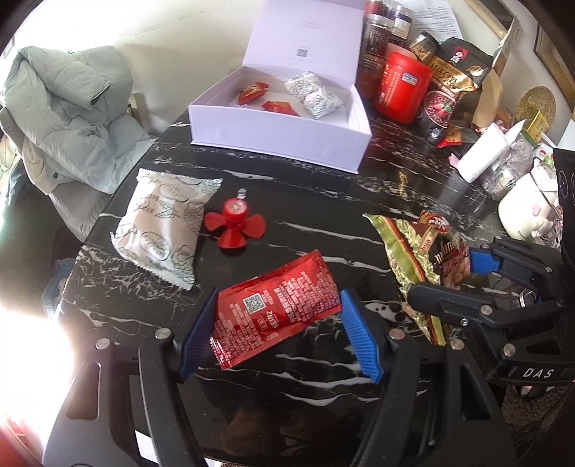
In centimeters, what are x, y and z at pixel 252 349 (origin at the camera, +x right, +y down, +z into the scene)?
(-1.4, 5.8, 9.6)

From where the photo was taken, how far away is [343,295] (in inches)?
4.28

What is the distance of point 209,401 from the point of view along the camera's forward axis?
11.7cm

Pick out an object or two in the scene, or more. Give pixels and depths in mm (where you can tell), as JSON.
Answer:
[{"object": "pale green jacket", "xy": [68, 111]}, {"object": "open white box", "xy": [280, 140], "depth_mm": 248}, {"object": "white roll", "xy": [485, 155]}, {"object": "cereal packet", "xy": [424, 259], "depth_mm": 103}, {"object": "red foil sachet", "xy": [275, 311], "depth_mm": 105}, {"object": "red fan-shaped toy", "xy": [235, 225], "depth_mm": 187}]

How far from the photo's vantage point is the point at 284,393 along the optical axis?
0.127m

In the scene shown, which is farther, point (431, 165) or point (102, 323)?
point (431, 165)

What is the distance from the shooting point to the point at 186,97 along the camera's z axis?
63.6cm

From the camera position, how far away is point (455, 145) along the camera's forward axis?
0.333 meters

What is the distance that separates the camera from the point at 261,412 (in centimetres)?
11.7

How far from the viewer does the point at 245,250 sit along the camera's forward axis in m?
0.190

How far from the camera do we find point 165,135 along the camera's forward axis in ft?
0.923

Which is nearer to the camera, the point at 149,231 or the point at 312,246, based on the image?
the point at 149,231

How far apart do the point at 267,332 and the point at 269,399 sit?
0.243ft

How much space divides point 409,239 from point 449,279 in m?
0.044

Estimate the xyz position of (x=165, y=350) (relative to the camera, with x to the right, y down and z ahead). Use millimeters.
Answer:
(-42, 44, 64)

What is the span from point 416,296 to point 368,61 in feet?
1.611

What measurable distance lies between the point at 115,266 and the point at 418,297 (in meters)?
0.241

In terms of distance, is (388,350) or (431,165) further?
(431,165)
